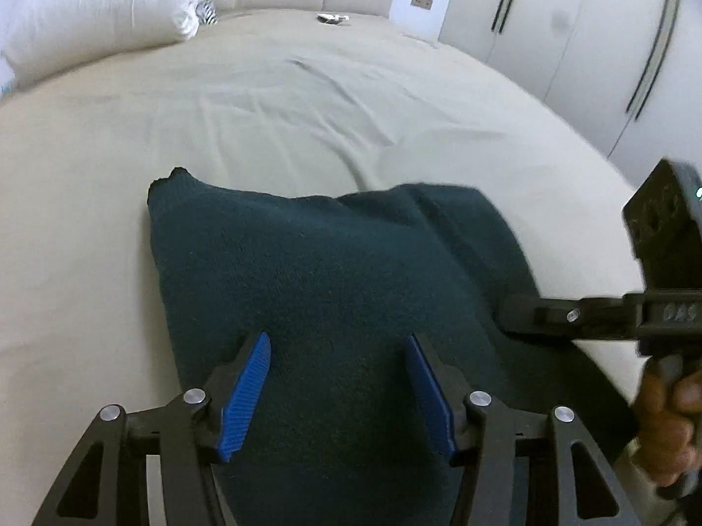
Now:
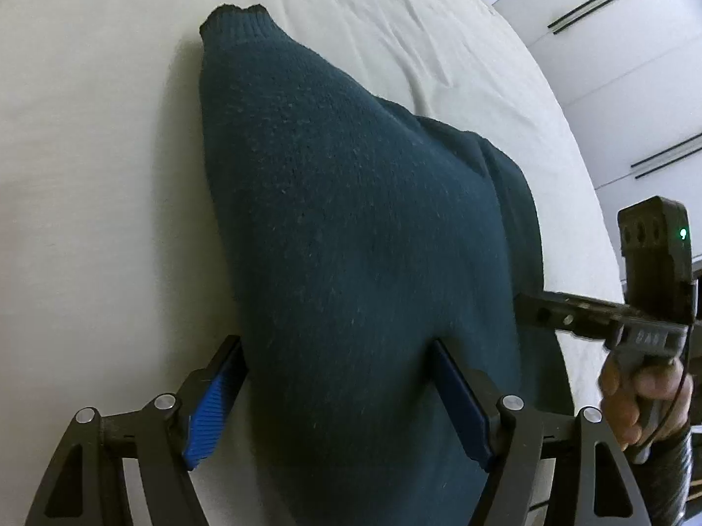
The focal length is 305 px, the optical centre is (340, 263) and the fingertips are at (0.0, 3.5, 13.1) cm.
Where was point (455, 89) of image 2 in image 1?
[400, 144]
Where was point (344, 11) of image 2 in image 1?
[275, 124]
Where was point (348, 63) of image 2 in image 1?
[278, 177]
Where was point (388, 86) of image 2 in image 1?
[324, 177]
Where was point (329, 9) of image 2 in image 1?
[259, 130]
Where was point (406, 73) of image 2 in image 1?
[342, 156]
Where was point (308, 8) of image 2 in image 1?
[239, 138]
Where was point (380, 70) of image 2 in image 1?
[314, 165]
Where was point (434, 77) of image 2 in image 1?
[376, 144]
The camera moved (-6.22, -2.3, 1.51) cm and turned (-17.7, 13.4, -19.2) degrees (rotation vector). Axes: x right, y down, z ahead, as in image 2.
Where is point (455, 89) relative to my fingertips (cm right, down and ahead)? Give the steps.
In image 1: (400, 144)
Lens distortion: too large to triangulate
Depth ~ 24.3 cm
Right of the camera ~ 11.1 cm
Down from the camera ~ -16.8 cm
Offset = (right, down, depth) - fingertips = (11.1, -16.8, 24.3) - (0.0, 3.5, 13.1) = (11.1, -20.3, 11.2) cm
If I closed now, would that point be between the fingertips? no
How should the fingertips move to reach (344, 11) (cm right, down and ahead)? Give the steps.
In image 1: (275, 124)
Lens distortion: large, but it has little effect on this depth
Without the rotation = (275, 124) rotated by (17.7, -13.4, 19.2) degrees = (256, -64)
Disparity in x = 256 - 344 = -88 px
Pixels from centre = 256 - 340 = -84 px
Depth = (focal length * move right - pixels from centre * move ahead) / disparity = (305 * (-6.22) - (-84) * 1.51) / (-88) = (-1897.1 - (-126.84)) / (-88) = -1770.26 / (-88) = 20.1 cm
Right of the camera ~ 0.4 cm
Down from the camera ~ -22.5 cm
Offset = (right, down, depth) - fingertips = (0.4, -22.5, 20.1) - (0.0, 3.5, 13.1) = (0.4, -26.0, 7.0) cm
If I closed now, would that point be between the fingertips? no
